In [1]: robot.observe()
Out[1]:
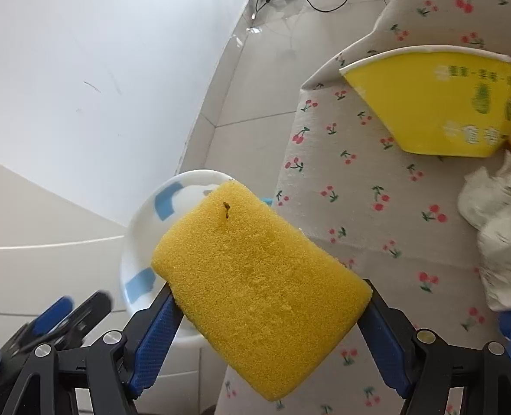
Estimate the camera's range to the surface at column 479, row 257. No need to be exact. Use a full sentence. The surface at column 479, row 257 has a depth from the camera of 12 cm.
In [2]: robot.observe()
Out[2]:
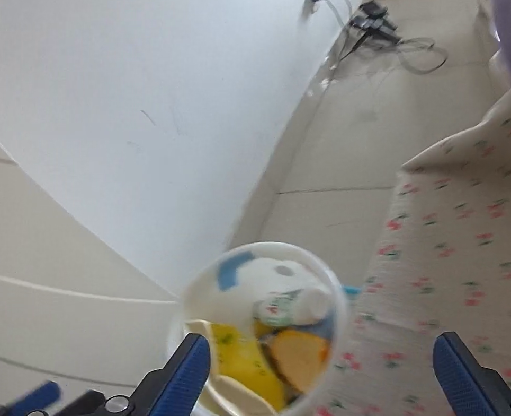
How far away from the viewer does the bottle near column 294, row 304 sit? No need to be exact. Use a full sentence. The range from the camera to the bottle near column 294, row 304 is 31 cm.
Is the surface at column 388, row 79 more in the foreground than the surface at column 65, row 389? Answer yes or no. no
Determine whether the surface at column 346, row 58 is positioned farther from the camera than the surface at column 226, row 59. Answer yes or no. yes
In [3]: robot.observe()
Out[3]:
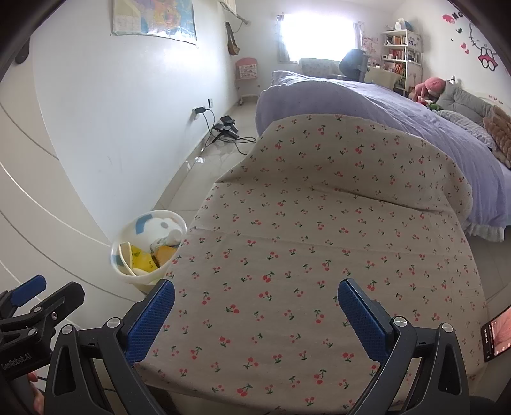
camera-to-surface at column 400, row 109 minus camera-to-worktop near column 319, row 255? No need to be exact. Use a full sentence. Measured from the camera, the surface at column 400, row 109 sits behind the worktop near column 319, row 255 by 16 cm.
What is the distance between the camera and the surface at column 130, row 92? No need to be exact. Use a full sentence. The surface at column 130, row 92 has a depth from the camera of 55 cm.
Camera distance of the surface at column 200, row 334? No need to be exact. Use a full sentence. The z-distance from the camera to the surface at column 200, row 334 is 22 cm.
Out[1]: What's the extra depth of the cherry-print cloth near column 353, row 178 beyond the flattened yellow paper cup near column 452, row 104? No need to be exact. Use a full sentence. Behind the flattened yellow paper cup near column 452, row 104, at a greater camera distance, sits the cherry-print cloth near column 353, row 178, by 7 cm.
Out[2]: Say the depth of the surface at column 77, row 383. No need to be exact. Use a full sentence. The z-distance from the camera to the surface at column 77, row 383 is 31 cm.
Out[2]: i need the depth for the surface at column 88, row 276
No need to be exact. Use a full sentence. The scene depth at the surface at column 88, row 276 is 35 cm.
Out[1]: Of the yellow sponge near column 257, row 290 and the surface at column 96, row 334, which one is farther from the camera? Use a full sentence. Out of the surface at column 96, row 334 and the yellow sponge near column 257, row 290, the one further from the camera is the surface at column 96, row 334.
